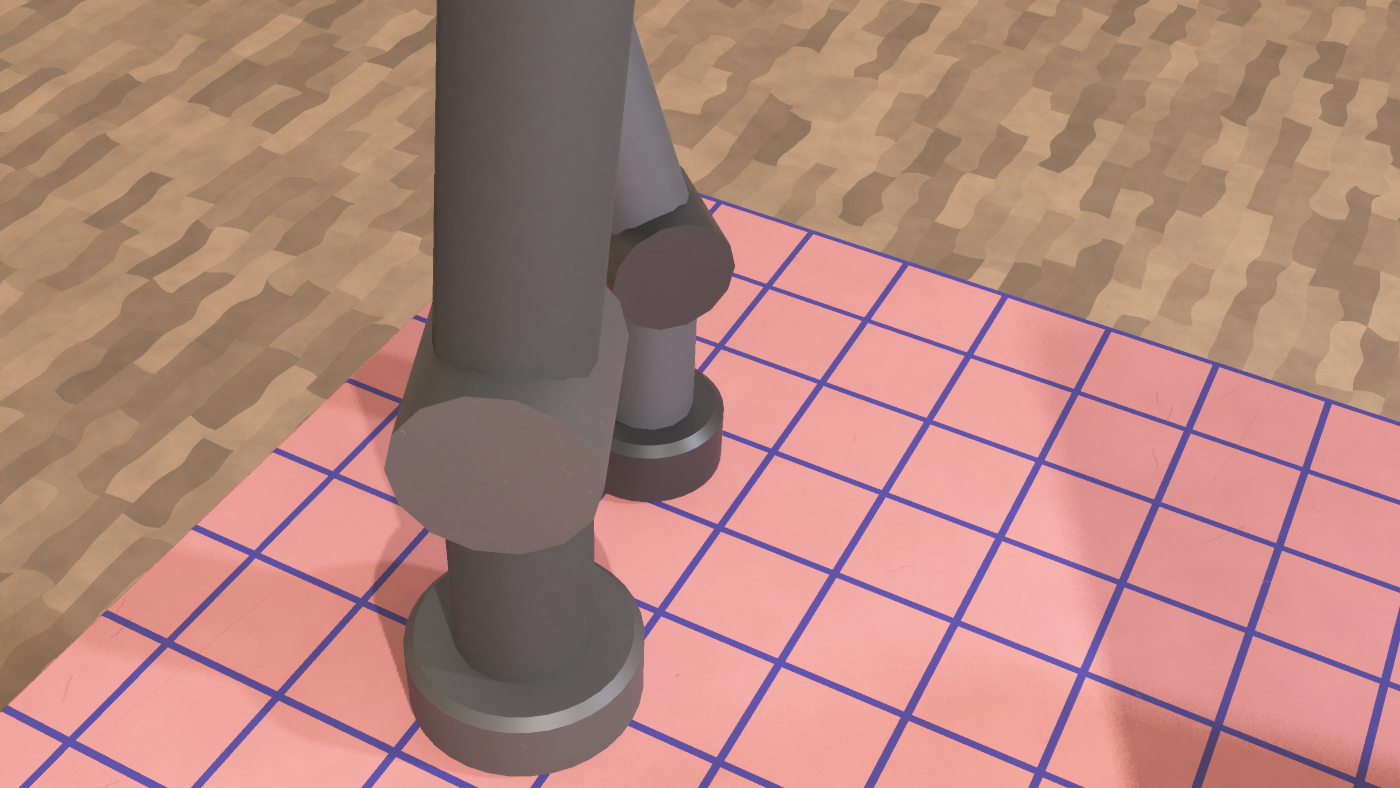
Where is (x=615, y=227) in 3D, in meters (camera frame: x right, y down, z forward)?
(-0.033, -0.066, 0.652)

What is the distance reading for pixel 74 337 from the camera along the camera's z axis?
6.197 ft

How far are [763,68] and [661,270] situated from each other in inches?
70.34

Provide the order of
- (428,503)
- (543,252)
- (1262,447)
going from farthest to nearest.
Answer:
(1262,447) > (428,503) > (543,252)

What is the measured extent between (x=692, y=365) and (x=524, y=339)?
0.719 ft

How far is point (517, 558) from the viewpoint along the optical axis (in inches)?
22.54

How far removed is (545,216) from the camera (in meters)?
0.476

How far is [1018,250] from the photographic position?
2081mm

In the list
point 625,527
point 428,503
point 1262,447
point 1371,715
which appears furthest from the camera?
point 1262,447

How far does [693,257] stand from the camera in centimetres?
65.7

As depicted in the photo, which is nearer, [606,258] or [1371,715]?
[606,258]

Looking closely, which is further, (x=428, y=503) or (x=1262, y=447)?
(x=1262, y=447)

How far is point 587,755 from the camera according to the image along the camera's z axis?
0.629m

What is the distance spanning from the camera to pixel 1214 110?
7.706 ft

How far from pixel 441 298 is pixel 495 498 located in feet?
0.228

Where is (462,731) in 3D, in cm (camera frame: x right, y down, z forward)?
(-8.8, 12.5, 61.3)

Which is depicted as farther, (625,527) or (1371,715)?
(625,527)

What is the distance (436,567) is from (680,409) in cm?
12.6

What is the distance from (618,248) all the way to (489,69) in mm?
209

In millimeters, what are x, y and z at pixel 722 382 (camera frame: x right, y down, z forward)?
(11, -6, 803)

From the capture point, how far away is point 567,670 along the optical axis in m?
0.624

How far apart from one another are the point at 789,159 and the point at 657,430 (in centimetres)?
153.3

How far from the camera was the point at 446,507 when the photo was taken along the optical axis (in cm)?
54.1
